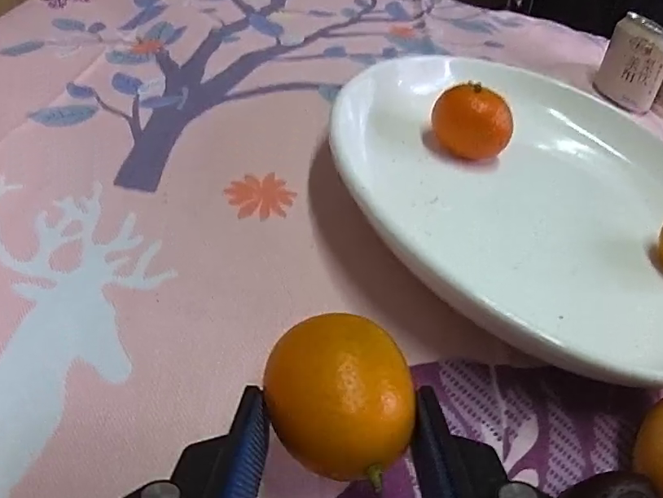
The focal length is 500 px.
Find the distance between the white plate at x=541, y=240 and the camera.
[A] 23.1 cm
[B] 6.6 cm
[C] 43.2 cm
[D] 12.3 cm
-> [A]
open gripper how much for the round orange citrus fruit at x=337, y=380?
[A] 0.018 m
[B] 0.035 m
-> [B]
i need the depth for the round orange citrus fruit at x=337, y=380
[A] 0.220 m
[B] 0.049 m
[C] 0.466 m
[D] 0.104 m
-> [D]
